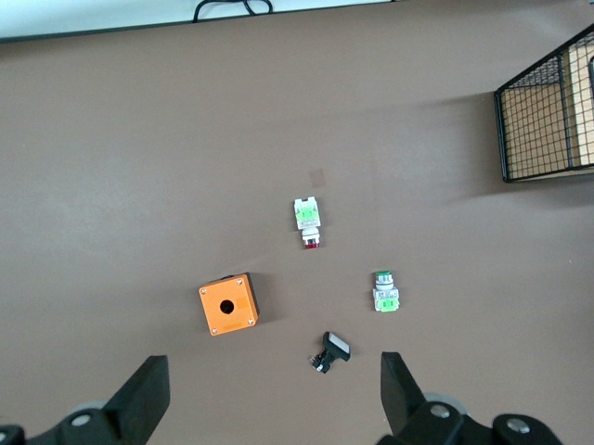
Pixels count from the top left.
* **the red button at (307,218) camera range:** 23.1 inches
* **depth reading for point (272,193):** 24.0 inches
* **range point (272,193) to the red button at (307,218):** 3.0 inches
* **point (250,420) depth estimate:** 24.4 inches
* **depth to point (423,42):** 23.7 inches
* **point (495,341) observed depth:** 24.2 inches
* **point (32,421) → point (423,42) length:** 36.8 inches
